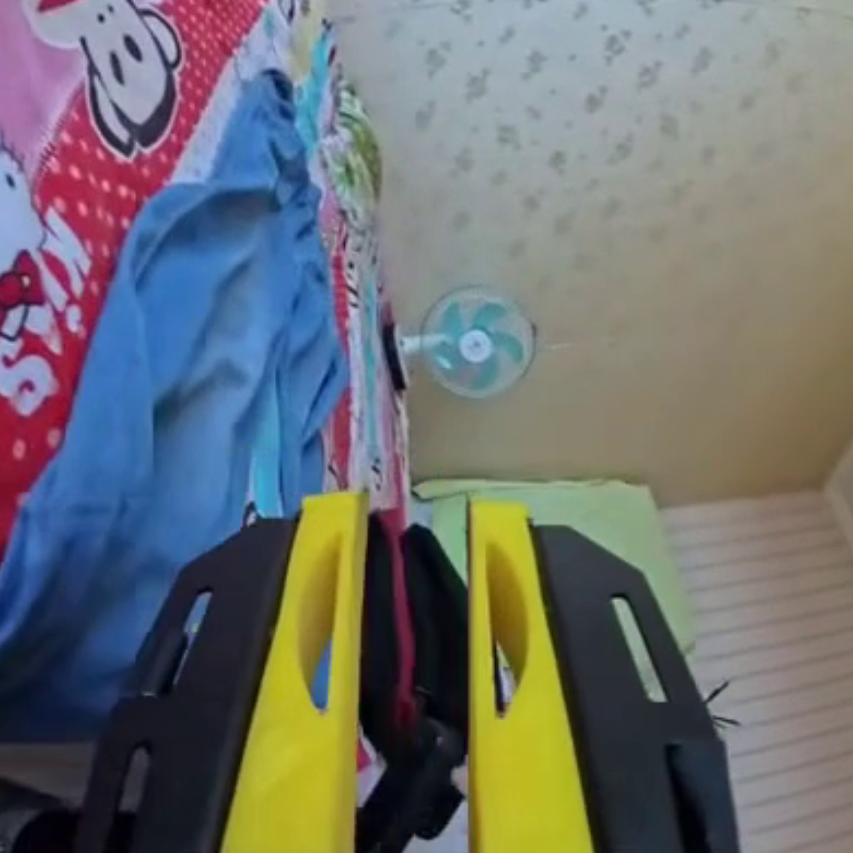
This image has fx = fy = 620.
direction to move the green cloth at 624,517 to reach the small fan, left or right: left
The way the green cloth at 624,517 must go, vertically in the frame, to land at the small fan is up.
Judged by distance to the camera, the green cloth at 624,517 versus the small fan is farther.
